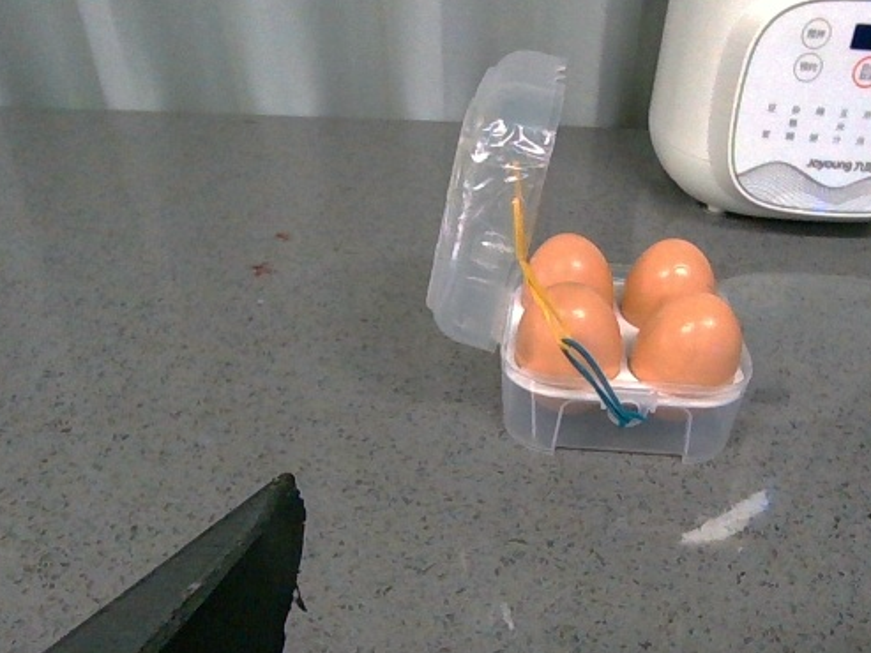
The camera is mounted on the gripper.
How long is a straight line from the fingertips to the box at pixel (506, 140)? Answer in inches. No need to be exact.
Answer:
That's about 6 inches.
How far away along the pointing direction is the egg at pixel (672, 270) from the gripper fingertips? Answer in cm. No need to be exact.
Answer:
20 centimetres.
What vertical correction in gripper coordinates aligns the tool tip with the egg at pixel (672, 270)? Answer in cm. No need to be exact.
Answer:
The gripper should go 5 centimetres down.
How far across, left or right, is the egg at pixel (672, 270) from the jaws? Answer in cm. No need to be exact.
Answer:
Estimate: 5 centimetres to the right.
